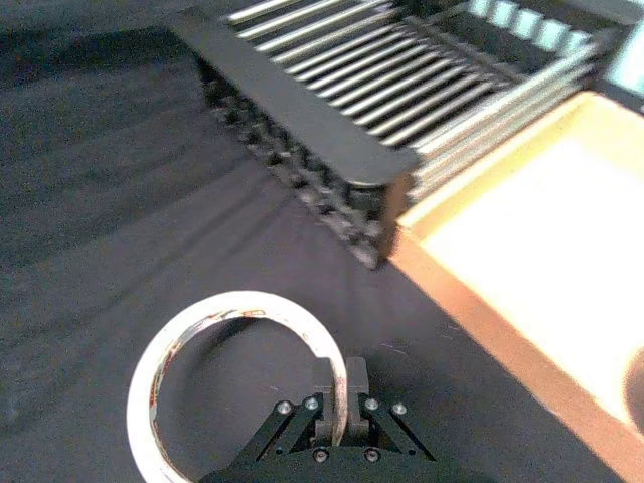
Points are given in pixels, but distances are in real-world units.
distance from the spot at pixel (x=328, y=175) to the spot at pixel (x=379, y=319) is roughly 9.6cm
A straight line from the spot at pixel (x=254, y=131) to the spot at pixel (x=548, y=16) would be 23.8cm long.
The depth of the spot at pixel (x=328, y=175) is 25.5cm.
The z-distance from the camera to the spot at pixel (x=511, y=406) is 20.5cm.
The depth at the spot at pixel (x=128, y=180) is 30.8cm.
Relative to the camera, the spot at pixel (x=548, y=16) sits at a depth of 29.3cm.
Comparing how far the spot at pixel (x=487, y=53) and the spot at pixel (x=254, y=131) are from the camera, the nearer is the spot at pixel (x=254, y=131).
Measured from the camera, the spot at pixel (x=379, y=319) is 23.5cm away.
